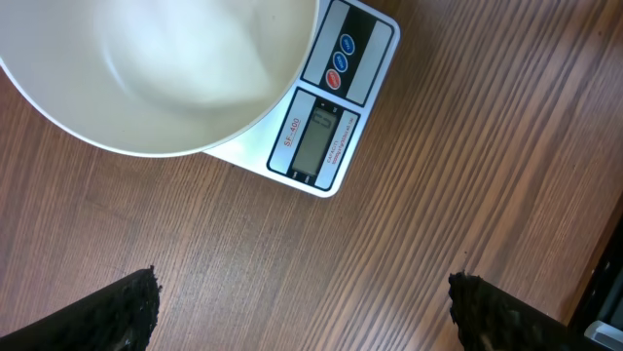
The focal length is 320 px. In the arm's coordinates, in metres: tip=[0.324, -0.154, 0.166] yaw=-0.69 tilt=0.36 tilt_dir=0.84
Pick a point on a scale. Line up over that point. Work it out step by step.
Scale: at (297, 147)
Where the gripper would land: (307, 196)
Error right in the image: about -0.009 m
Error up in the image: about 0.042 m
Image right, in the arm's axes = (cos(yaw), sin(yaw)) = (cos(-0.69), sin(-0.69)) = (0.771, -0.637)
Image up, in the arm's axes = (-sin(yaw), cos(yaw)) = (0.637, 0.771)
Move = error right * image right + error up * image up = -0.009 * (0.771, -0.637) + 0.042 * (0.637, 0.771) = (0.020, 0.038) m
New position = tip + move = (0.324, -0.154) + (0.020, 0.038) = (0.344, -0.116) m
Length of the move = sqrt(0.020^2 + 0.038^2) = 0.043 m
Lined up before moving (within 0.02 m)? 0.043 >= 0.02, so no
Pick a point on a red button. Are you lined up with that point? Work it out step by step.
Red button: at (334, 81)
Where the gripper would land: (307, 196)
Error right in the image: about 0.020 m
Error up in the image: about 0.094 m
Image right, in the arm's axes = (cos(yaw), sin(yaw)) = (cos(-0.69), sin(-0.69)) = (0.771, -0.637)
Image up, in the arm's axes = (-sin(yaw), cos(yaw)) = (0.637, 0.771)
Move = error right * image right + error up * image up = 0.020 * (0.771, -0.637) + 0.094 * (0.637, 0.771) = (0.075, 0.060) m
New position = tip + move = (0.324, -0.154) + (0.075, 0.060) = (0.399, -0.094) m
Length of the move = sqrt(0.075^2 + 0.060^2) = 0.096 m
Lined up (within 0.02 m)? 0.096 >= 0.02, so no
